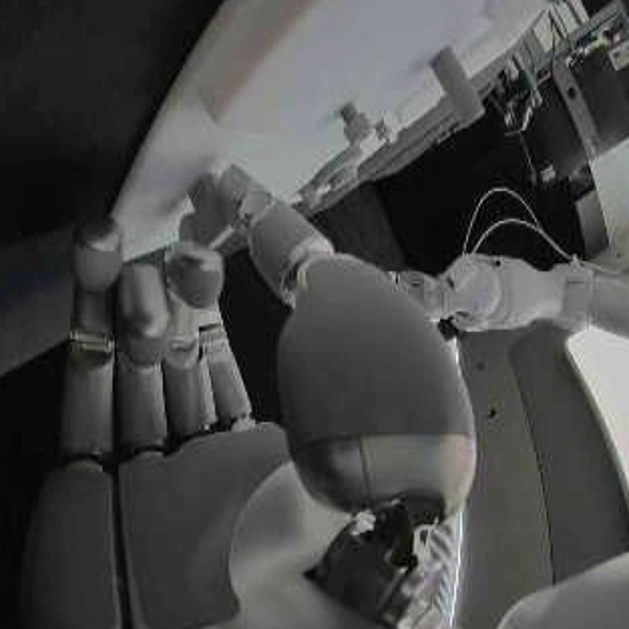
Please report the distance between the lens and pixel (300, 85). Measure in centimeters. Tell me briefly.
Looking through the camera, pixel (300, 85) is about 6.9 cm away.
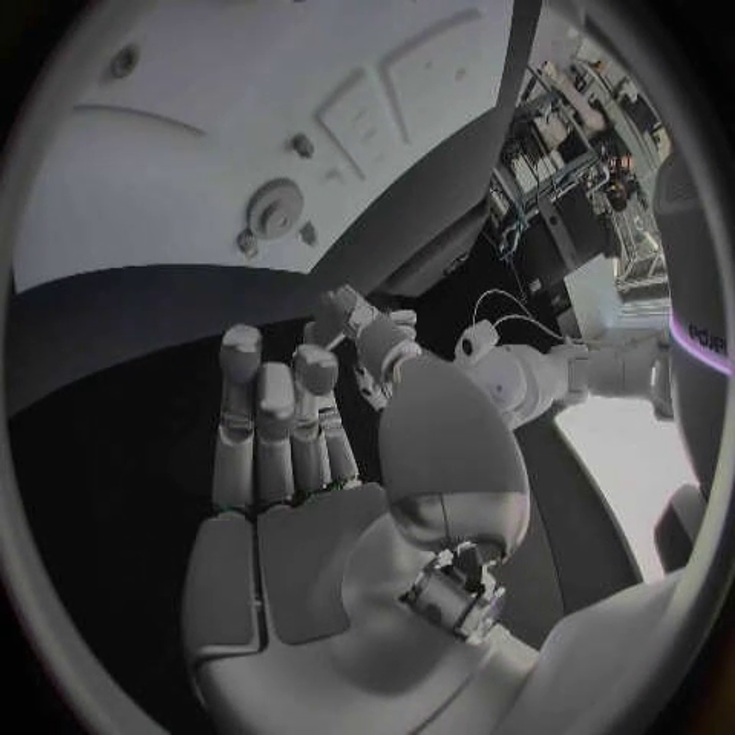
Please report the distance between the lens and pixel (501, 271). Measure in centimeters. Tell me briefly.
Looking through the camera, pixel (501, 271) is about 213.7 cm away.
